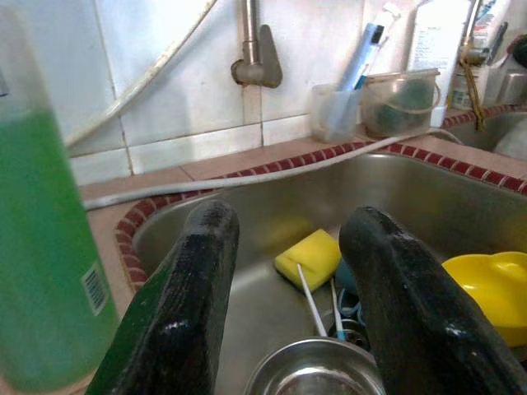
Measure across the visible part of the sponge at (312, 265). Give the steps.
True span ≈ 6.6 cm
Edge pixels: (298, 243), (324, 282)
Span in the image = √((324 - 298)² + (282 - 243)²) = 47 px
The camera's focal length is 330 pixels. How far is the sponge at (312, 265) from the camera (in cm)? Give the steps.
Depth = focal length · true span / span in the image = 330 · 6.6 / 47 = 46.3 cm
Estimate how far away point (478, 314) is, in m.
0.06
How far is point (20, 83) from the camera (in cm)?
12.2
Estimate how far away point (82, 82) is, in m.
0.34
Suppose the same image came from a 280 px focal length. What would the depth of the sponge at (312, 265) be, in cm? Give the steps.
Depth = focal length · true span / span in the image = 280 · 6.6 / 47 = 39.3 cm
